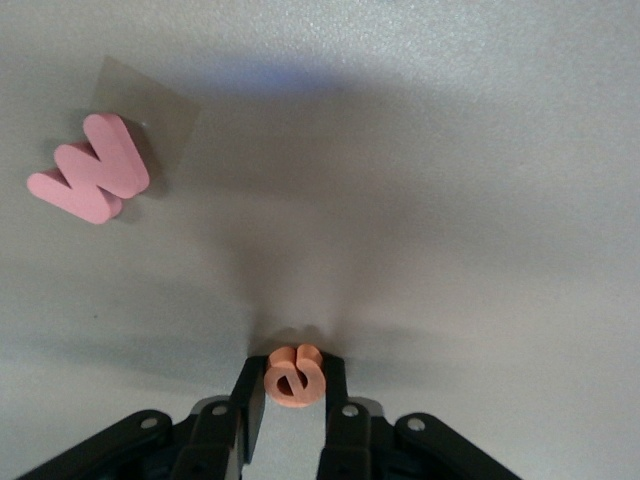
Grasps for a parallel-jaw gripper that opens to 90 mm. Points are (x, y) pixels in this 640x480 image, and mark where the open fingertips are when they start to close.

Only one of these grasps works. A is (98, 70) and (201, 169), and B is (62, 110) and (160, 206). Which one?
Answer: B

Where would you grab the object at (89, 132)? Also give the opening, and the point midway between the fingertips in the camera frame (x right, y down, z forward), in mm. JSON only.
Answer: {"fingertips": [[42, 126], [158, 214]], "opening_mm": 42, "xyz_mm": [-70, -22, 122]}

